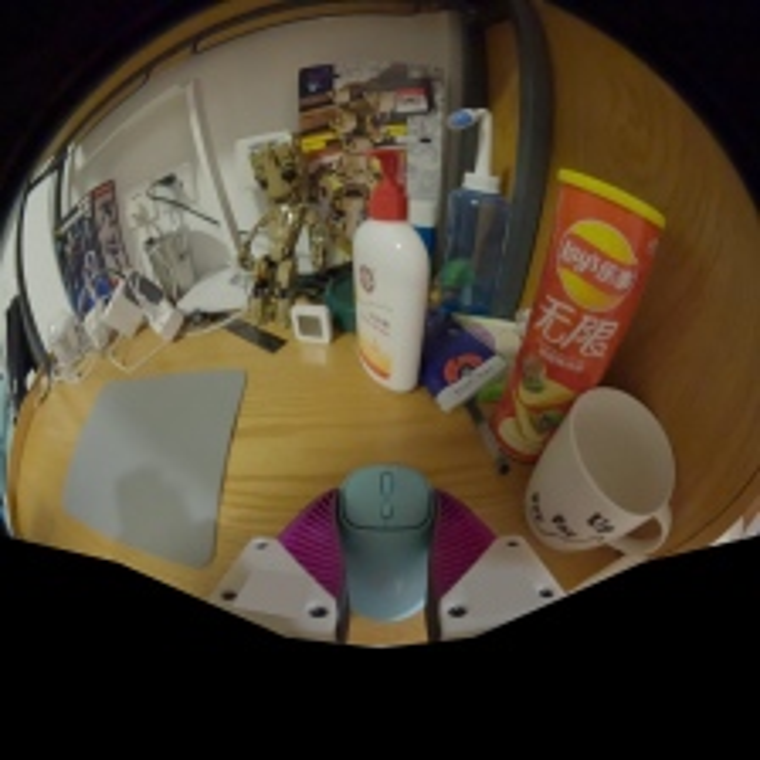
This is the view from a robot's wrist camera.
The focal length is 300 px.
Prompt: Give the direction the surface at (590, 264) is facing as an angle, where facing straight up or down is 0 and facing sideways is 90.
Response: about 90 degrees

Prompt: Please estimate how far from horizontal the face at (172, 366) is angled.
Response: about 0 degrees

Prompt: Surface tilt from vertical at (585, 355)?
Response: about 0 degrees

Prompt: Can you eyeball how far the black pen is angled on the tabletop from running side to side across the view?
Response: about 76 degrees

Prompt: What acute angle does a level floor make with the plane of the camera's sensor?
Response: about 45 degrees

